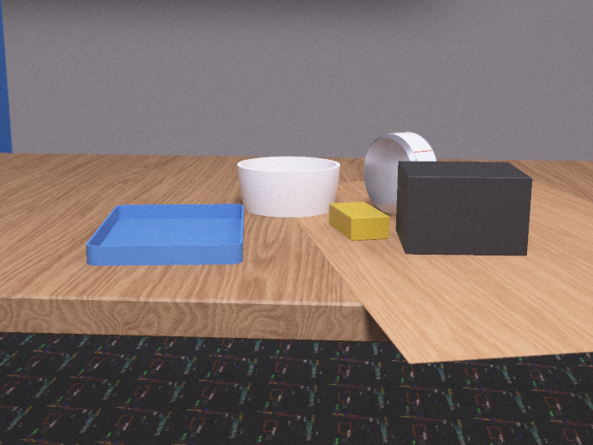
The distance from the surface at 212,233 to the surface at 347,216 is 0.13 m.
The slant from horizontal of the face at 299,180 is 85 degrees.
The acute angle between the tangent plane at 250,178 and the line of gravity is 5 degrees.
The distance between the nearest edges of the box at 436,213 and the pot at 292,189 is 0.09 m.
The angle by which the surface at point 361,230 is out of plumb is 0 degrees.
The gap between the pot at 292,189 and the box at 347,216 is 0.04 m.
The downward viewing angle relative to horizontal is 13 degrees.
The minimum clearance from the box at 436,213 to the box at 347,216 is 0.01 m.
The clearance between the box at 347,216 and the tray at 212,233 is 0.08 m.
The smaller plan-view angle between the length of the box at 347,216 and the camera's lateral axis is 75 degrees.
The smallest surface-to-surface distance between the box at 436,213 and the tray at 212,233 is 0.14 m.
